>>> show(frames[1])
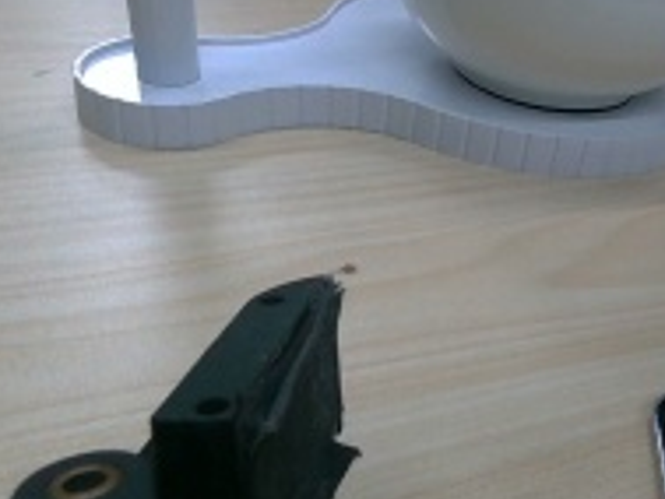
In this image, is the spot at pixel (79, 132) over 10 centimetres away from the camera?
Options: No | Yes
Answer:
Yes
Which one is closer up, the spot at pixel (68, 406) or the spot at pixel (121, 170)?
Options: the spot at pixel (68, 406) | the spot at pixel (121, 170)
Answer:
the spot at pixel (68, 406)
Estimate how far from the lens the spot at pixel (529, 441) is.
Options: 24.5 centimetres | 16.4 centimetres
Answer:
16.4 centimetres
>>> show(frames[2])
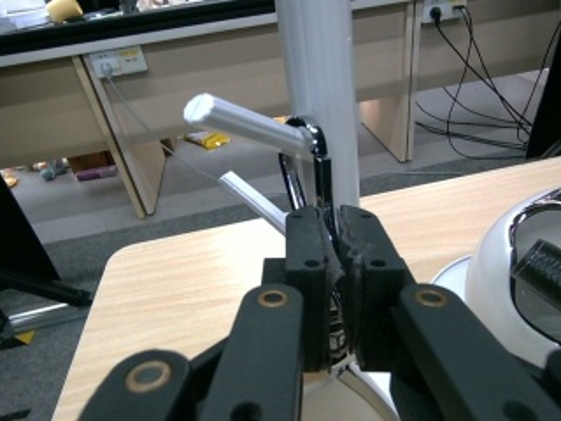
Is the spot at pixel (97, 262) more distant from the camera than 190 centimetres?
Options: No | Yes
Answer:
No
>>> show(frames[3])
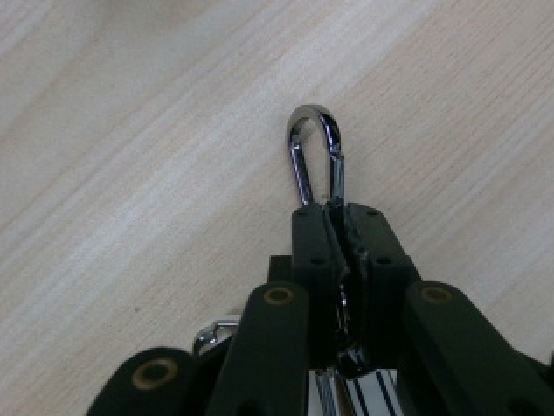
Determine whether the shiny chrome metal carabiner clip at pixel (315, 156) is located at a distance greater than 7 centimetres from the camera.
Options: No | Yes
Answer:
Yes
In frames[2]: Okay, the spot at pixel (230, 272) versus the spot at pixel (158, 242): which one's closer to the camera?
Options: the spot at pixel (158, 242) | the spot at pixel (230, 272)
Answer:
the spot at pixel (230, 272)
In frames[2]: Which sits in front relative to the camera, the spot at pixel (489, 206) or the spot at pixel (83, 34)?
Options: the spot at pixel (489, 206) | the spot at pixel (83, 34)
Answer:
the spot at pixel (489, 206)
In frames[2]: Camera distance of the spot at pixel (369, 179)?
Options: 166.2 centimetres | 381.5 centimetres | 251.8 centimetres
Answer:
166.2 centimetres
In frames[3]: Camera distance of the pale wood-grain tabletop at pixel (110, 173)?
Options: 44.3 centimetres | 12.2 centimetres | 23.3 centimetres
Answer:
12.2 centimetres
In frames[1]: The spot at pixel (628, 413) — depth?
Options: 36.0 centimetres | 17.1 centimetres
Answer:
17.1 centimetres
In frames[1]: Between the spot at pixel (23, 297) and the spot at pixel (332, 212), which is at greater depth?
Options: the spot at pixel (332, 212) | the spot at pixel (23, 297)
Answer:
the spot at pixel (332, 212)
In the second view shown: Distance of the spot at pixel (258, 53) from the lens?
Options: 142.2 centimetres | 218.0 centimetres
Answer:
142.2 centimetres
